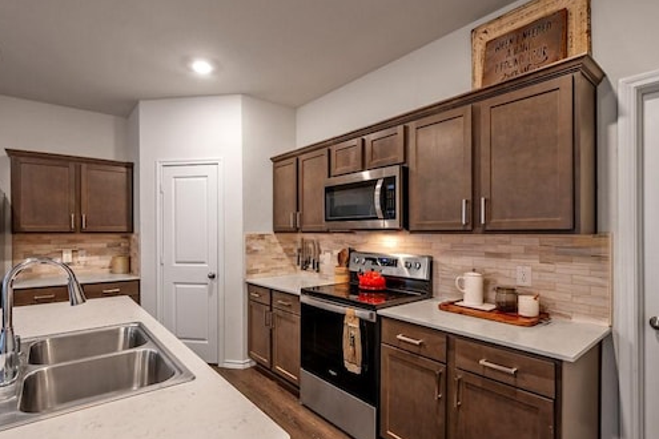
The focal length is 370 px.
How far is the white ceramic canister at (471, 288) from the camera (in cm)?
230.1
